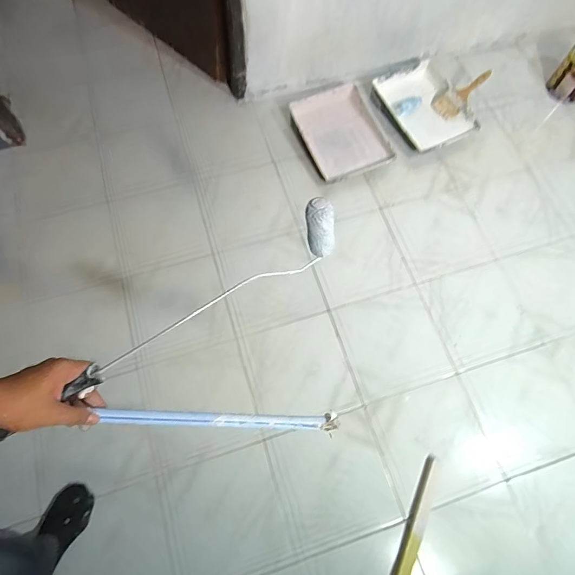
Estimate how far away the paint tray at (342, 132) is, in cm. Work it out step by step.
Opposite edges: (319, 92), (361, 171)
Physical span across the line of sight ≈ 33.5 cm
Apparent span = √((361 − 319)² + (171 − 92)²) = 89 px
Focal length ≈ 380 px
Distance = focal length × physical span / apparent span = 380 × 33.5 / 89 = 143.0 cm
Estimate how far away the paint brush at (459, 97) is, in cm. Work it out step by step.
Opposite edges: (431, 102), (490, 76)
Physical span across the line of sight ≈ 25.4 cm
Apparent span = √((490 − 431)² + (102 − 76)²) = 64 px
Distance = focal length × physical span / apparent span = 380 × 25.4 / 64 = 150.8 cm
